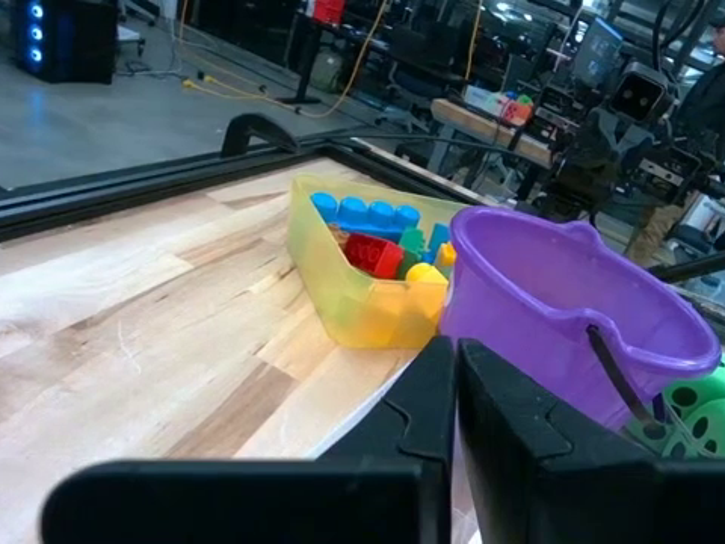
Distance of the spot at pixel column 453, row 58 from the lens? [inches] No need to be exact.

175 in.

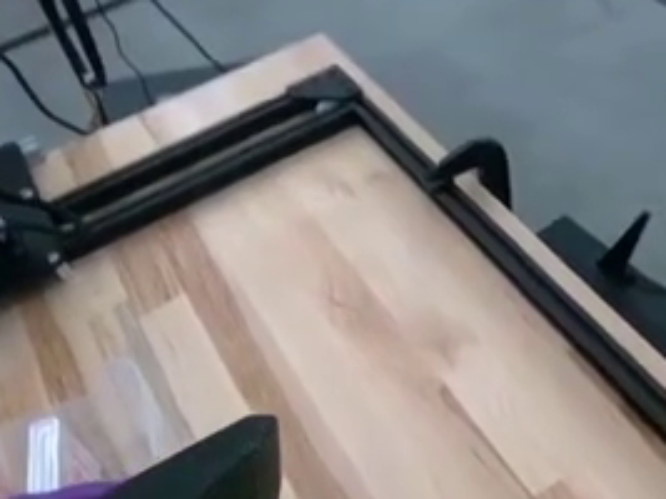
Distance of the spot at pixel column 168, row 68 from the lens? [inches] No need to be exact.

106 in.

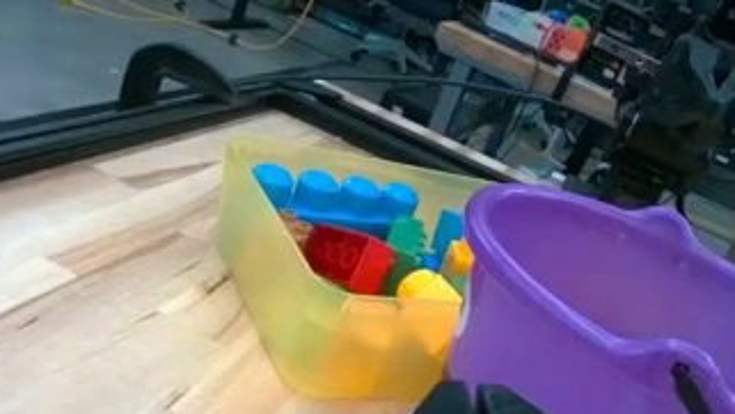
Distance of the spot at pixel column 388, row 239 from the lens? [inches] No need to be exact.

20 in.

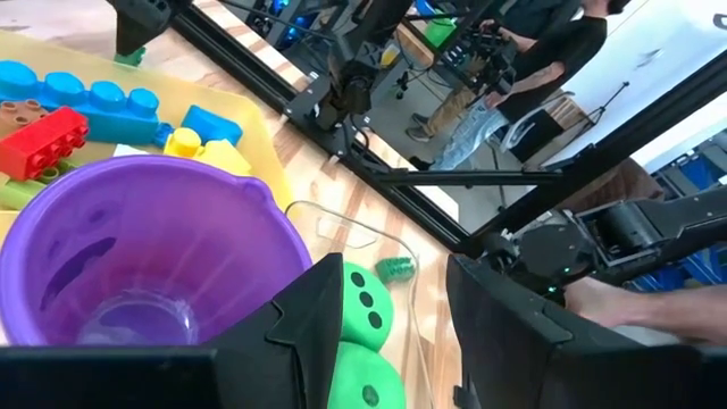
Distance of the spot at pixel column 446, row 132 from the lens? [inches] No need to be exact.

132 in.

